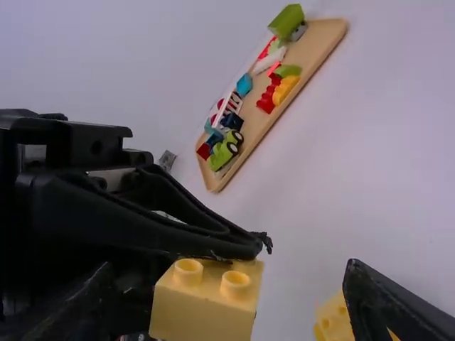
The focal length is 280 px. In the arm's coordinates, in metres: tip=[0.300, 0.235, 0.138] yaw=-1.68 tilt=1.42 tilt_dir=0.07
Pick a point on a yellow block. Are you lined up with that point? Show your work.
Yellow block: at (202, 312)
Spot straight below the gripper: (230, 275)
Gap right in the picture ≈ -0.007 m
Gap up in the picture ≈ -0.012 m
Picture right, in the arm's axes = (cos(yaw), sin(yaw)) = (cos(-1.68), sin(-1.68)) = (-0.109, -0.994)
Picture up, in the arm's axes = (-sin(yaw), cos(yaw)) = (0.994, -0.109)
Move = gap right × picture right + gap up × picture up = -0.007 × (-0.109, -0.994) + (-0.012) × (0.994, -0.109) = (-0.011, 0.008) m
Target = tip + move = (0.300, 0.235) + (-0.011, 0.008) = (0.289, 0.243) m
Distance to move = √((-0.011)² + 0.008²) = 0.014 m
Lined up (within 0.02 m)? 0.014 < 0.02, so yes
